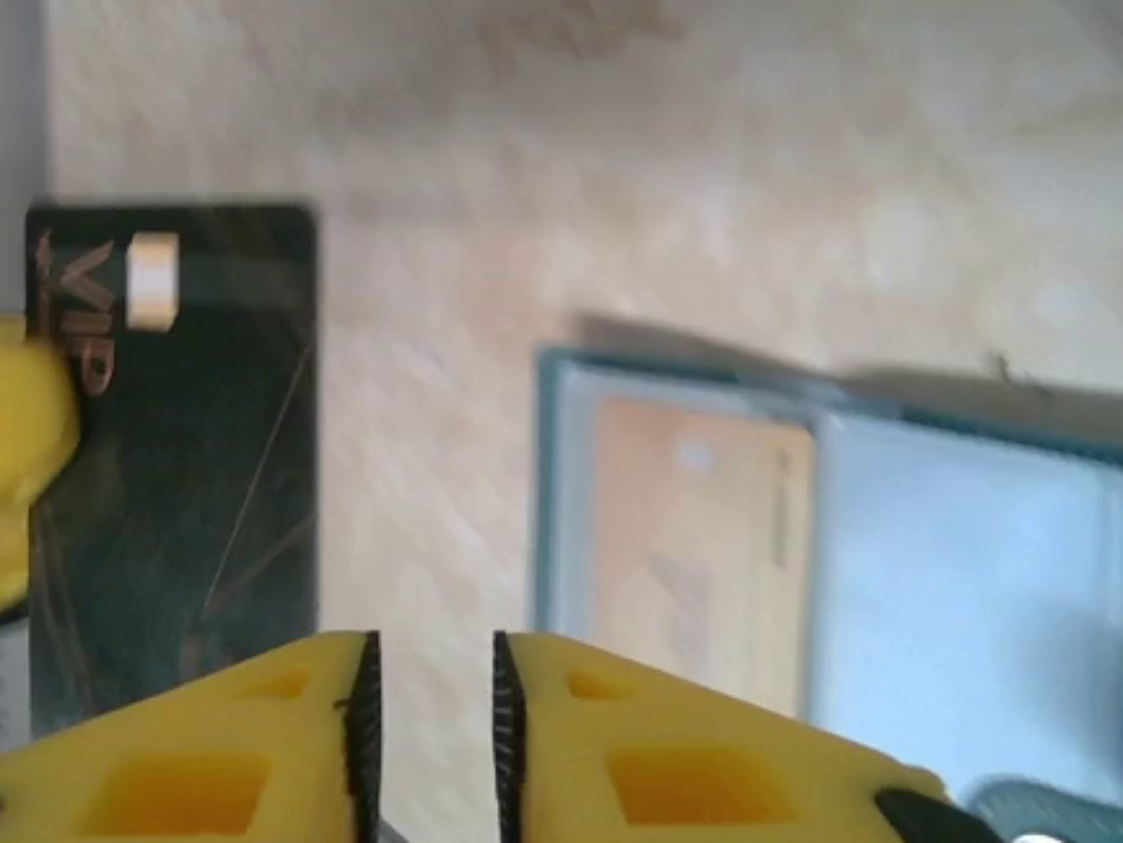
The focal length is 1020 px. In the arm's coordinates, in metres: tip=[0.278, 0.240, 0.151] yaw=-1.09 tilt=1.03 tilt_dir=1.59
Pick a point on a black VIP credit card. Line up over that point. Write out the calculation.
Black VIP credit card: pixel (177, 530)
Going straight down, the gripper lands at: (1082, 486)
Gap right in the image ≈ -0.051 m
Gap up in the image ≈ 0.003 m
Image right, in the arm's axes = (cos(yaw), sin(yaw)) = (cos(-1.09), sin(-1.09)) = (0.462, -0.887)
Image up, in the arm's axes = (-sin(yaw), cos(yaw)) = (0.887, 0.462)
Move = gap right × image right + gap up × image up = -0.051 × (0.462, -0.887) + 0.003 × (0.887, 0.462) = (-0.021, 0.047) m
Target = tip + move = (0.278, 0.240) + (-0.021, 0.047) = (0.257, 0.287) m
Distance to move = √((-0.021)² + 0.047²) = 0.051 m
Already lined up (within 0.02 m)? 0.051 ≥ 0.02, so no
